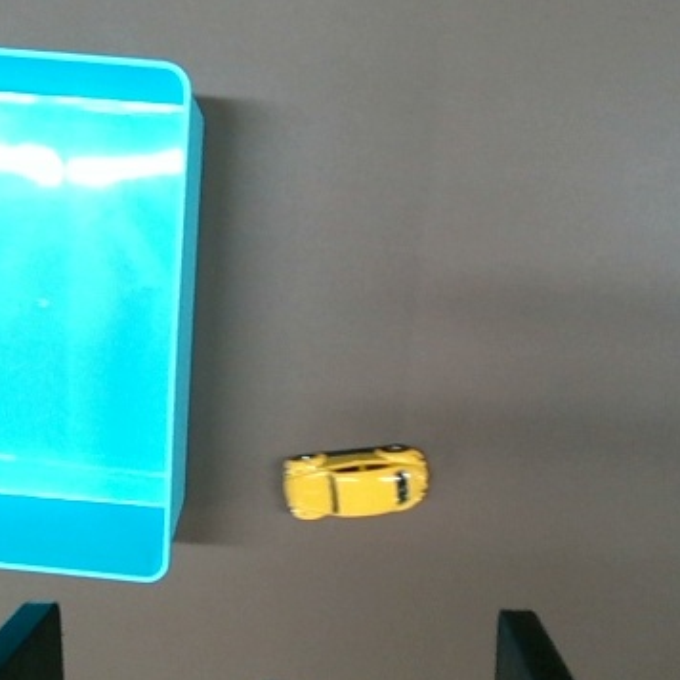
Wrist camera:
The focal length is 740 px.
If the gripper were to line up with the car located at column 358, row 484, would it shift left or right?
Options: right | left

right

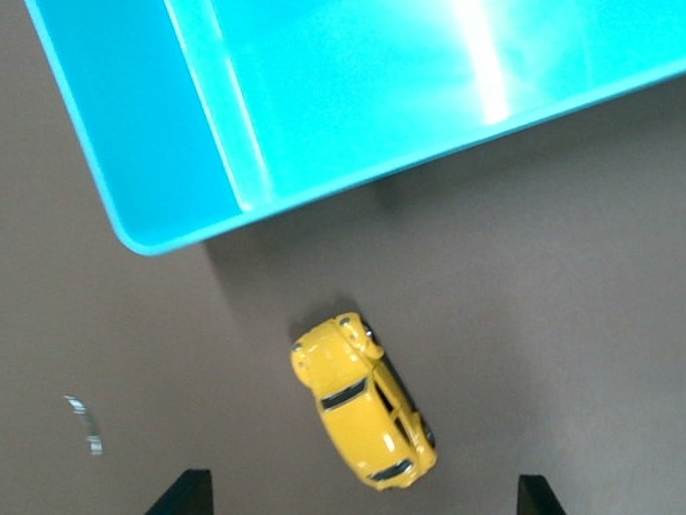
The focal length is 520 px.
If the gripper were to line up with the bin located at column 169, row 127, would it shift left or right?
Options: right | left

left

